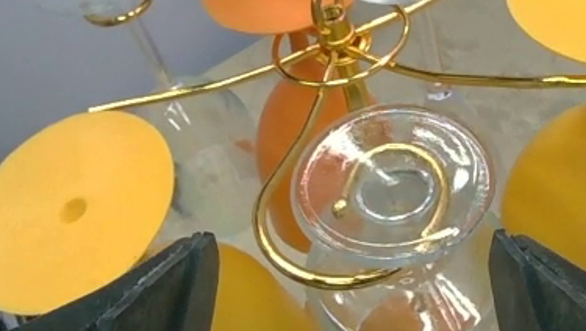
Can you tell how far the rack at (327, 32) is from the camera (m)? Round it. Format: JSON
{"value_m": 0.27}
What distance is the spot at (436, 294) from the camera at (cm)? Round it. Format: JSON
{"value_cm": 20}
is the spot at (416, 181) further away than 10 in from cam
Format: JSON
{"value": false}
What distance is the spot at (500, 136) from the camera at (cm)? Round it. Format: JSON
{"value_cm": 62}
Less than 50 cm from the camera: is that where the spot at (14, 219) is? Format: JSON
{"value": true}
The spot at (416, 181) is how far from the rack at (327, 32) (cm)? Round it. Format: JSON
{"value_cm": 10}
